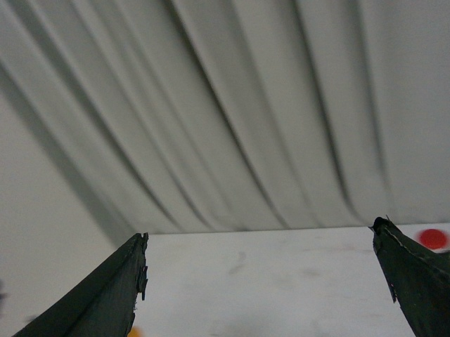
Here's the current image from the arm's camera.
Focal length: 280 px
From the tips of the fingers, how far forward along the approach axis is the red button (cm)? Number only.
20.7
For a straight-on approach to the red button, what lateral and vertical repositioning does the gripper need first (cm)? Number only. Use signs: + is left and down.
(-27.7, 20.0)
